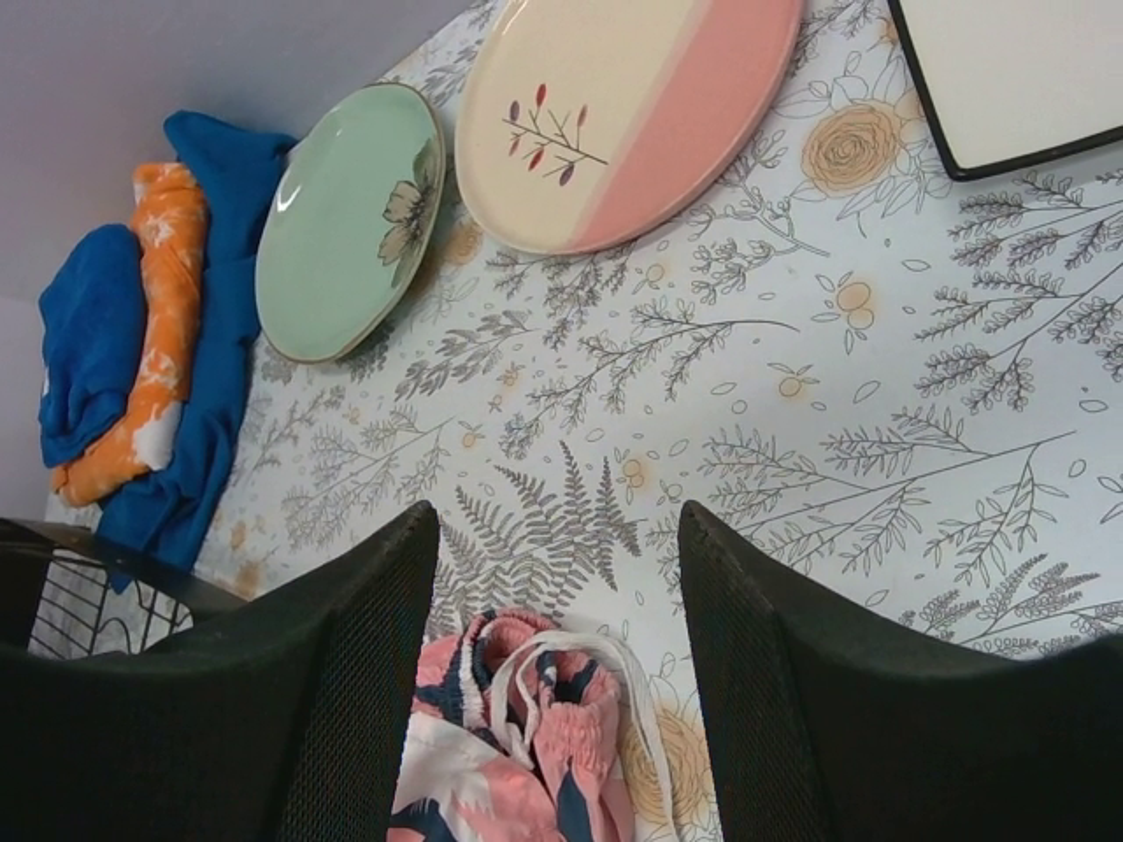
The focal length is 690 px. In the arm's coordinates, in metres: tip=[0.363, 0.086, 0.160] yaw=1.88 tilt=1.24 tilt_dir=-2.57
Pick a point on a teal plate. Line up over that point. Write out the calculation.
Teal plate: pixel (353, 214)
Going straight down, the gripper lands at: (792, 566)
Error right in the image ≈ -0.277 m
Error up in the image ≈ 0.252 m
Image right, in the arm's axes = (cos(yaw), sin(yaw)) = (cos(1.88), sin(1.88)) = (-0.304, 0.953)
Image up, in the arm's axes = (-sin(yaw), cos(yaw)) = (-0.953, -0.304)
Move = error right × image right + error up × image up = -0.277 × (-0.304, 0.953) + 0.252 × (-0.953, -0.304) = (-0.156, -0.341) m
Goal = tip + move = (0.363, 0.086) + (-0.156, -0.341) = (0.207, -0.255) m
Length of the move = √((-0.156)² + (-0.341)²) = 0.375 m
Lined up to begin with (within 0.02 m)? 0.375 ≥ 0.02, so no
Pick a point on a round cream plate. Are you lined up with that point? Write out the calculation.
Round cream plate: pixel (606, 113)
Going straight down, the gripper lands at: (792, 566)
Error right in the image ≈ -0.070 m
Error up in the image ≈ 0.233 m
Image right, in the arm's axes = (cos(yaw), sin(yaw)) = (cos(1.88), sin(1.88)) = (-0.304, 0.953)
Image up, in the arm's axes = (-sin(yaw), cos(yaw)) = (-0.953, -0.304)
Move = error right × image right + error up × image up = -0.070 × (-0.304, 0.953) + 0.233 × (-0.953, -0.304) = (-0.201, -0.138) m
Goal = tip + move = (0.363, 0.086) + (-0.201, -0.138) = (0.162, -0.052) m
Length of the move = √((-0.201)² + (-0.138)²) = 0.244 m
Lined up (within 0.02 m)? 0.244 ≥ 0.02, so no
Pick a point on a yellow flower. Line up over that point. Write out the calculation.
Yellow flower: pixel (851, 148)
Going straight down, the gripper lands at: (792, 566)
Error right in the image ≈ 0.042 m
Error up in the image ≈ 0.166 m
Image right, in the arm's axes = (cos(yaw), sin(yaw)) = (cos(1.88), sin(1.88)) = (-0.304, 0.953)
Image up, in the arm's axes = (-sin(yaw), cos(yaw)) = (-0.953, -0.304)
Move = error right × image right + error up × image up = 0.042 × (-0.304, 0.953) + 0.166 × (-0.953, -0.304) = (-0.171, -0.010) m
Goal = tip + move = (0.363, 0.086) + (-0.171, -0.010) = (0.192, 0.076) m
Length of the move = √((-0.171)² + (-0.010)²) = 0.171 m
Lined up to begin with (within 0.02 m)? 0.171 ≥ 0.02, so no
